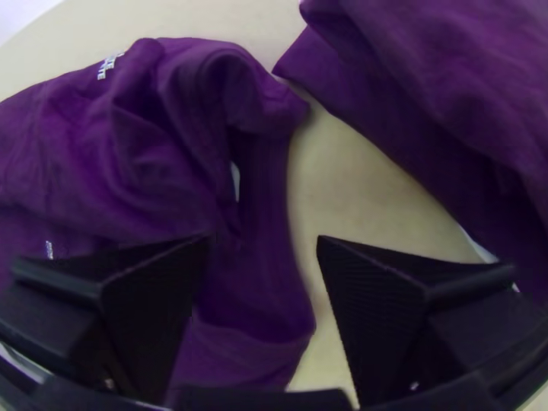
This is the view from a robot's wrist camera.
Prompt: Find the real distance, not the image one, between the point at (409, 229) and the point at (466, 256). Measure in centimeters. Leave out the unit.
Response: 6.0

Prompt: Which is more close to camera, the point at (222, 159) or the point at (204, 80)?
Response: point at (204, 80)

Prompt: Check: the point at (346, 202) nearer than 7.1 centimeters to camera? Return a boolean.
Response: false

